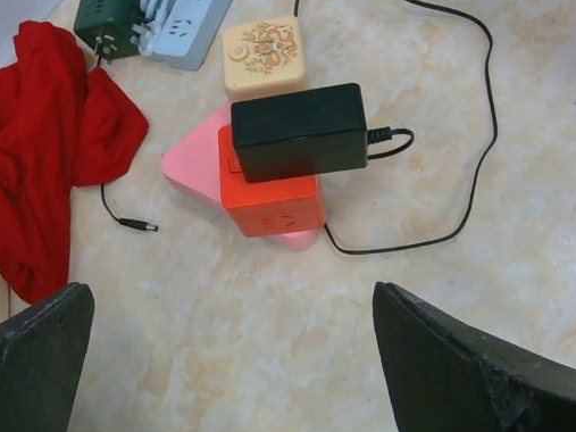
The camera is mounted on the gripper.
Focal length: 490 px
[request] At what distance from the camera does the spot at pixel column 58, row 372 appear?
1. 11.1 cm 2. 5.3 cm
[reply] 1
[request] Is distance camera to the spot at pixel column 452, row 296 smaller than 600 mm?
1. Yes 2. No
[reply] 1
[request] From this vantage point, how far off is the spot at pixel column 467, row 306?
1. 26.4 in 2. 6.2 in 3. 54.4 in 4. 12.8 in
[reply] 4
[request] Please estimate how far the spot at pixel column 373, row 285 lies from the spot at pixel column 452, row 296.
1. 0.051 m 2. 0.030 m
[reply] 1
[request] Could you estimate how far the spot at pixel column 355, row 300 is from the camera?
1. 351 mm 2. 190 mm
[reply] 1
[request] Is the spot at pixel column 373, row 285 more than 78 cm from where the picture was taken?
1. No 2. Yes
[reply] 1
